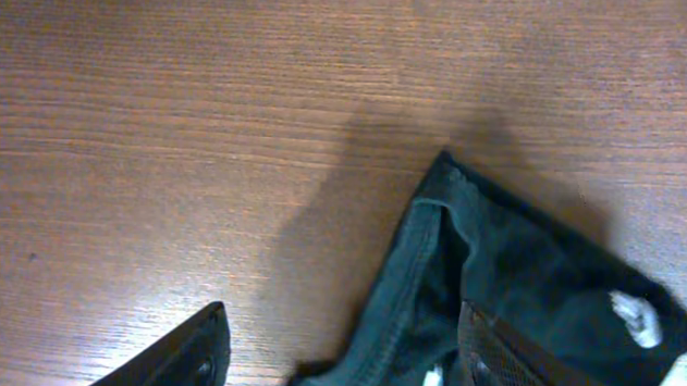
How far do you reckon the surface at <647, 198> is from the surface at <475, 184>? Best guess: 4.1in.
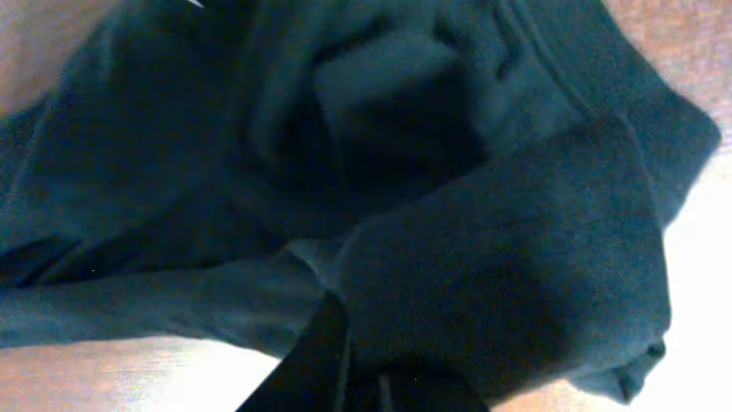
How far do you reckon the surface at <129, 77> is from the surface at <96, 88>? Best guess: 0.9in.
